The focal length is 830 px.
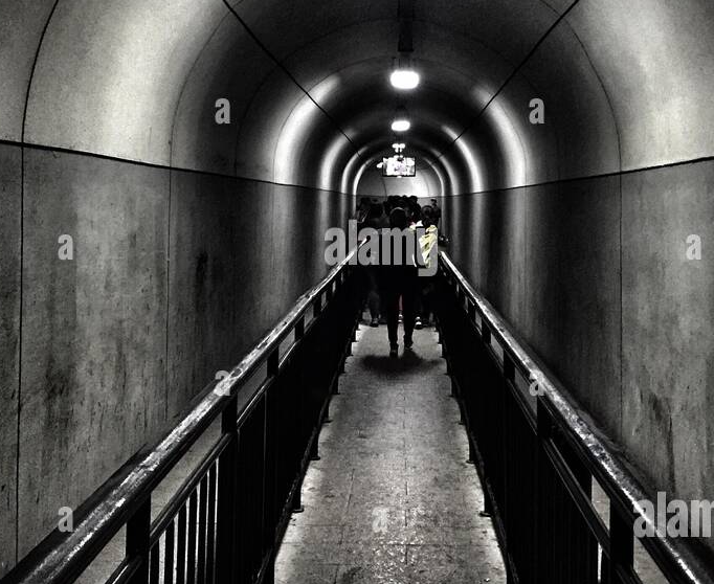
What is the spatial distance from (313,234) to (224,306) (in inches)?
298

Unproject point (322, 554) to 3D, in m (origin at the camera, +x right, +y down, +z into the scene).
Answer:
(-0.20, 1.59, 5.01)

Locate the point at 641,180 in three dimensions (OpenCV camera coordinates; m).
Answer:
(2.17, -0.85, 6.24)

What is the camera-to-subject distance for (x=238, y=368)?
3442 mm

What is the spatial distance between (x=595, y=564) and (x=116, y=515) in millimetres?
1329

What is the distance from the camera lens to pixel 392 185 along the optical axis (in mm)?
32626

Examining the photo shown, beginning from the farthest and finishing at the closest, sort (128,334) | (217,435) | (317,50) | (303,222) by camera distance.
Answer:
(303,222)
(317,50)
(217,435)
(128,334)

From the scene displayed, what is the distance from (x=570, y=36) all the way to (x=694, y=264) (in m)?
2.62

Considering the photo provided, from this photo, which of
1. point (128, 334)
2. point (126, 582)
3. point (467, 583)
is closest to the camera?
point (126, 582)

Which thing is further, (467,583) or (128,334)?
(128,334)

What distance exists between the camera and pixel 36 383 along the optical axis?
15.0 ft

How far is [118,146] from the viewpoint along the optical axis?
5.73m

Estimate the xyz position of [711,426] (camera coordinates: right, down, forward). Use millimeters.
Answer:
(2054, 780, 4729)

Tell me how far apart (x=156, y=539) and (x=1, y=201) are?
8.03 feet

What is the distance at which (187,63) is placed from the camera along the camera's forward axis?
21.6 ft

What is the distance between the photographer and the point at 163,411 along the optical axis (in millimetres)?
6844

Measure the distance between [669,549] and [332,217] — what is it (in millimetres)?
18428

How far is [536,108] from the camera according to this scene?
9255 millimetres

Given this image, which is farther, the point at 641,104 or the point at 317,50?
the point at 317,50

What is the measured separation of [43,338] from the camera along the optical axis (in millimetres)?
4634

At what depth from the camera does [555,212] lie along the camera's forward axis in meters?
9.42

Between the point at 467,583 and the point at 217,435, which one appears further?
the point at 217,435

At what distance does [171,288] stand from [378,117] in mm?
9797
